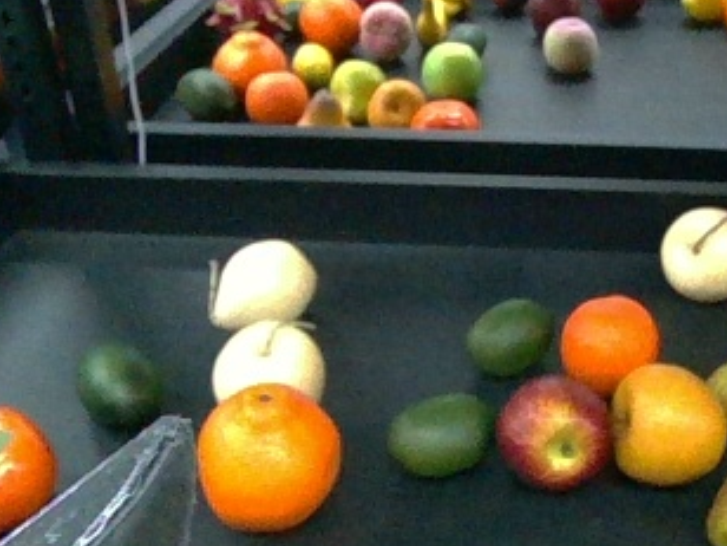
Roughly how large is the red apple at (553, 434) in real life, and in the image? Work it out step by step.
Physical span ≈ 7.9 cm
Endpoints: (553, 374), (553, 490)
Span in pixels = 490 − 374 = 116 px
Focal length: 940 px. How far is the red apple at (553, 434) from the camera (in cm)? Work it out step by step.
Distance = focal length × physical span ÷ span in pixels = 940 × 7.9 ÷ 116 = 64.0 cm
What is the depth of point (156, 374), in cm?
74.3
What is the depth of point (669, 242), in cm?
85.9
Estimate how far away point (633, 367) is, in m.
0.716
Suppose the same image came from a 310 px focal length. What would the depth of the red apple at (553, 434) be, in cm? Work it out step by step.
Distance = focal length × physical span ÷ span in pixels = 310 × 7.9 ÷ 116 = 21.1 cm
